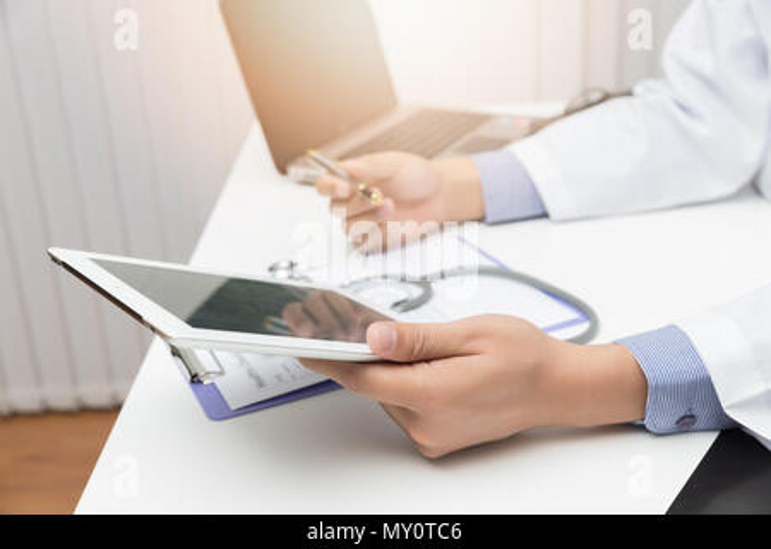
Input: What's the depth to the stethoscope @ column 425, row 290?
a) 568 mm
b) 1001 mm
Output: b
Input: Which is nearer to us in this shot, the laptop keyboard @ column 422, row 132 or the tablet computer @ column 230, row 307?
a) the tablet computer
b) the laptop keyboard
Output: a
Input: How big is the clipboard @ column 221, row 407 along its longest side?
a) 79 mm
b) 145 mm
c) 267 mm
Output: c
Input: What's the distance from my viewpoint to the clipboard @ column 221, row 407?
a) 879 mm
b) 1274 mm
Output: a
